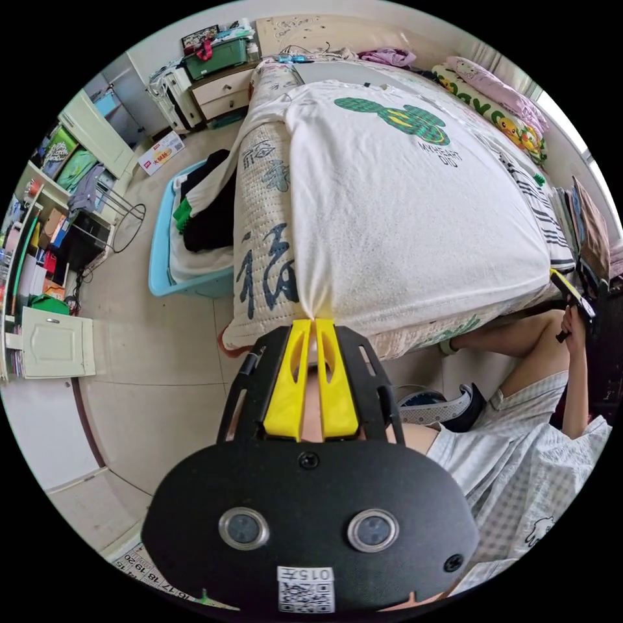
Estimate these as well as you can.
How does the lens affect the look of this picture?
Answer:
It is a fisheye view, with a circular frame, black corners and lines that curve toward the edges.
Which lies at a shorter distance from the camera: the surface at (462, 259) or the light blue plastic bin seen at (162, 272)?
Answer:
surface at (462, 259)
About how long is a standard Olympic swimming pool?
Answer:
50 metres
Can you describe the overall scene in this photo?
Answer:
A gripper with yellow fingers is pinching the edge of a white T-shirt laid out on a bed in a cluttered bedroom. A person in light checked clothing sits at the right, and another gripper with a yellow tip is by the shirt's right side. A tub of clothes, cabinets and shelves of belongings are on the left.
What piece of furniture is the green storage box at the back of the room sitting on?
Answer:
A small cabinet with drawers
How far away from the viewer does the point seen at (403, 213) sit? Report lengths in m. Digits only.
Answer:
0.202
